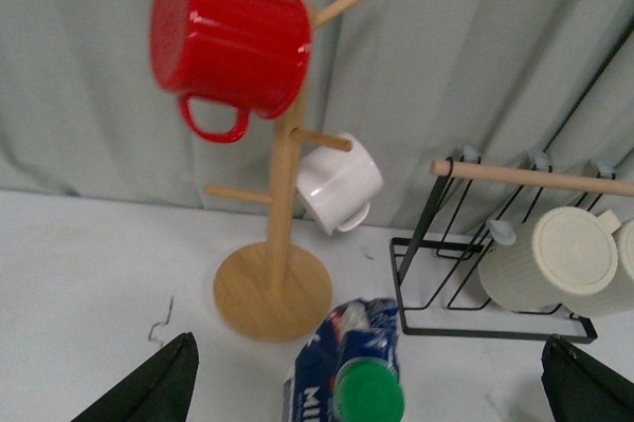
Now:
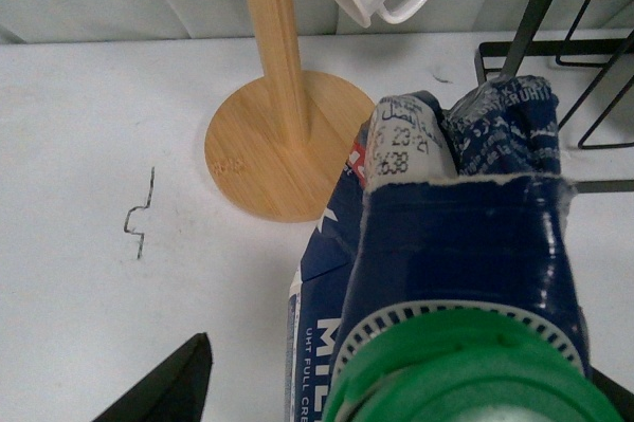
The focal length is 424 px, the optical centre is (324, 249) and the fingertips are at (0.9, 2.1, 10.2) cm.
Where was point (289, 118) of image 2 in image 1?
[275, 276]
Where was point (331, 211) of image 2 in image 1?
[318, 335]
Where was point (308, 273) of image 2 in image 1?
[300, 366]
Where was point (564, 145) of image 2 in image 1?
[441, 305]
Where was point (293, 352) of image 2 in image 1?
[289, 407]
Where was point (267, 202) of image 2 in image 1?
[254, 326]
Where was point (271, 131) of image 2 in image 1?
[258, 280]
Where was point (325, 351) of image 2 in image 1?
[309, 403]
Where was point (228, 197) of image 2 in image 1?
[227, 321]
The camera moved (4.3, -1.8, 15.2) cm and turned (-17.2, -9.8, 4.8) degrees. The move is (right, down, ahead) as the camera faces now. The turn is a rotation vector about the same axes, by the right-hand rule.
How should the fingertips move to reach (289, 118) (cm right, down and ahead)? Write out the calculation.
In image 1: (275, 276)
Lens distortion: small
Without the rotation = (275, 276) rotated by (17.2, 9.8, -4.8) degrees = (345, 148)
Shift in x = 345 - 289 = 56 px
Pixels from centre = 345 - 324 = 21 px
Depth = (focal length * move right - pixels from centre * move ahead) / shift = (424 * 4.3 - 21 * 15.2) / 56 = (1823.2 - 319.2) / 56 = 1504 / 56 = 26.9 cm
Right of the camera = (x - centre x) * depth / focal length = (289 - 324) * 26.9 / 424 = -2.2 cm
Down from the camera = (y - centre y) * depth / focal length = (118 - 249) * 26.9 / 424 = -8.3 cm
From the fingertips = (right, down, depth) - fingertips = (-2.2, -8.3, 26.9) - (0.9, 2.1, 10.2) = (-3.1, -10.4, 16.7) cm
Between the fingers? no
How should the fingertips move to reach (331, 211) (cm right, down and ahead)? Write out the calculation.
In image 1: (318, 335)
Lens distortion: small
Without the rotation = (318, 335) rotated by (17.2, 9.8, -4.8) degrees = (393, 204)
Shift in x = 393 - 331 = 62 px
Pixels from centre = 393 - 324 = 69 px
Depth = (focal length * move right - pixels from centre * move ahead) / shift = (424 * 4.3 - 69 * 15.2) / 62 = (1823.2 - 1048.8) / 62 = 774.4 / 62 = 12.5 cm
Right of the camera = (x - centre x) * depth / focal length = (331 - 324) * 12.5 / 424 = 0.2 cm
Down from the camera = (y - centre y) * depth / focal length = (211 - 249) * 12.5 / 424 = -1.1 cm
From the fingertips = (right, down, depth) - fingertips = (0.2, -1.1, 12.5) - (0.9, 2.1, 10.2) = (-0.7, -3.2, 2.3) cm
Between the fingers? no
